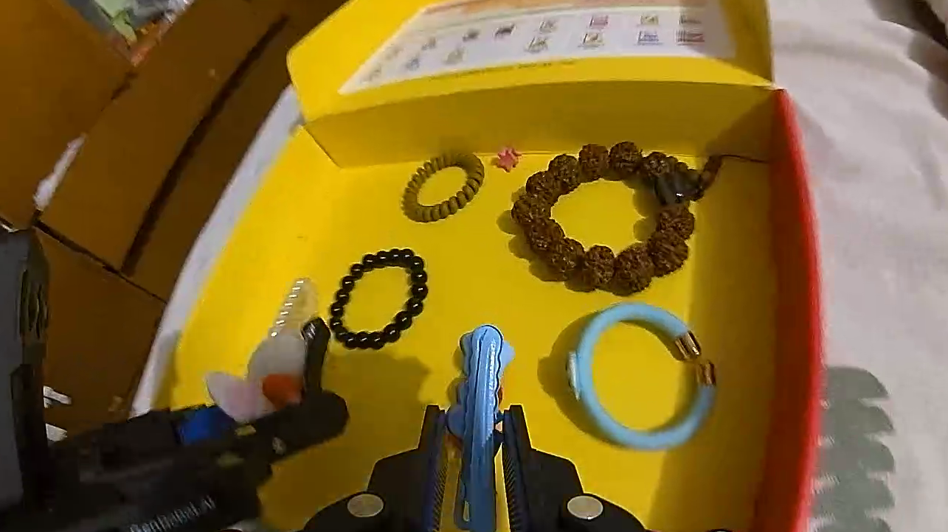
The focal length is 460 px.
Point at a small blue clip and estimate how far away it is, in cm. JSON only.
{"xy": [474, 417], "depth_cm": 12.5}
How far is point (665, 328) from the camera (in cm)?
18.3
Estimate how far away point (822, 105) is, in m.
0.203
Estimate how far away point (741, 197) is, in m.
0.208
